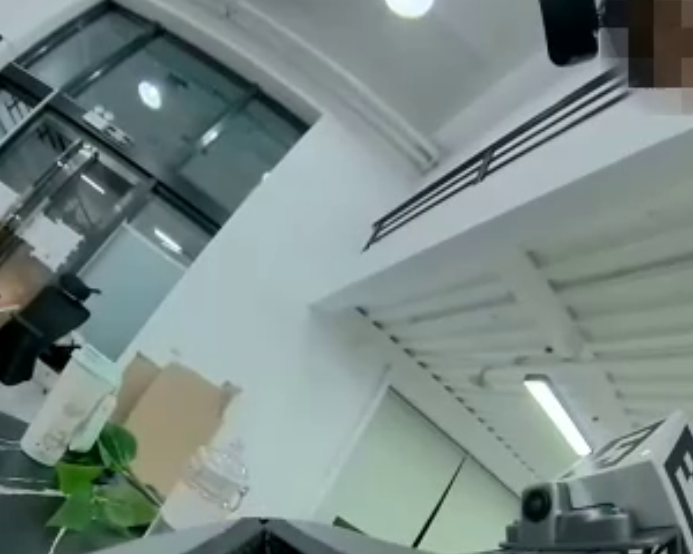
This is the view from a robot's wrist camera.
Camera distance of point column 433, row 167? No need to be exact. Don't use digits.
four hundred thirty-one centimetres
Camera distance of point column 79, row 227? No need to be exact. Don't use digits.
two hundred eighty-five centimetres
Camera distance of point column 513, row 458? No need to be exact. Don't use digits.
four hundred forty-five centimetres
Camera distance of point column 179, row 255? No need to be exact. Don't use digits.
three hundred twenty-eight centimetres
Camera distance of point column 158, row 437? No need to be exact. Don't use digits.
two hundred thirty-eight centimetres
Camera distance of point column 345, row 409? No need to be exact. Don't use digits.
three hundred forty-four centimetres
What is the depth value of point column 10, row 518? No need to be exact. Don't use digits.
eighteen centimetres
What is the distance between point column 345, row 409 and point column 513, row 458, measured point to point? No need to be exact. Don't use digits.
two hundred eighty-five centimetres
